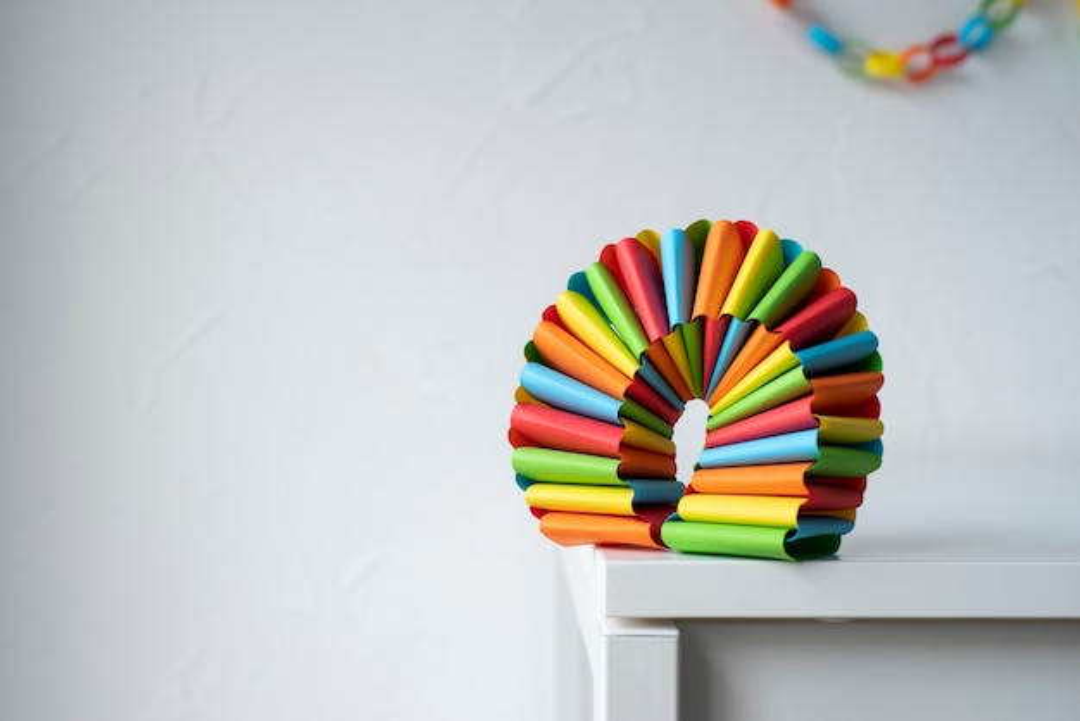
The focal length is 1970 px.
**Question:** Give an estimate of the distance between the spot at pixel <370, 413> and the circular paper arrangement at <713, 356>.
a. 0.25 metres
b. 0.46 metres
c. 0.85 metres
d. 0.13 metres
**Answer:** b

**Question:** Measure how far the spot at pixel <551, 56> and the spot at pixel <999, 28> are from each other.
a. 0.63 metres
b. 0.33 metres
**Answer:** b

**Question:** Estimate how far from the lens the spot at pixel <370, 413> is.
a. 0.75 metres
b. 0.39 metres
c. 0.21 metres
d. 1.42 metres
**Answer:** d

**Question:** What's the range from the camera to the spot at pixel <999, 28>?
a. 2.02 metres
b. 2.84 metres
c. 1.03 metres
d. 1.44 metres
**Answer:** d

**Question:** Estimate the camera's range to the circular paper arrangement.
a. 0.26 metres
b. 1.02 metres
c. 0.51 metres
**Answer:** b

